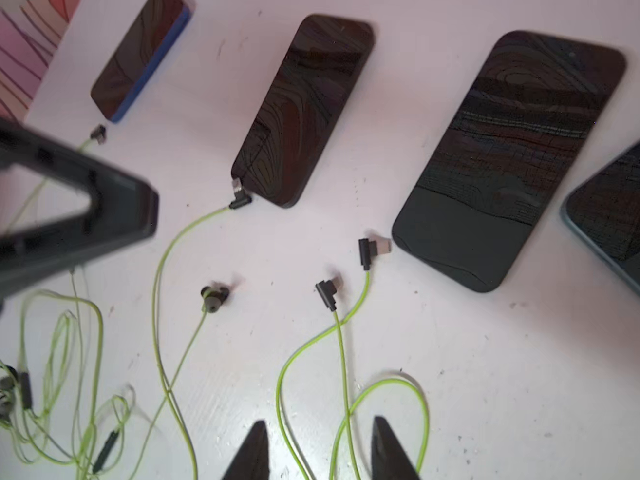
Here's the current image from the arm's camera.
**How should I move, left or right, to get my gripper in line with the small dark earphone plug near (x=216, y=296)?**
Left.

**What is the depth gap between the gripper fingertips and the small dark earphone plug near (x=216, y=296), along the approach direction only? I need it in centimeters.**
About 15.7 centimeters.

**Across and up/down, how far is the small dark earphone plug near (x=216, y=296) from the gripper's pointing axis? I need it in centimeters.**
Left: 8.7 centimeters, down: 6.1 centimeters.

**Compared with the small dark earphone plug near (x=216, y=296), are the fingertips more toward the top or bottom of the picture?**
Bottom.

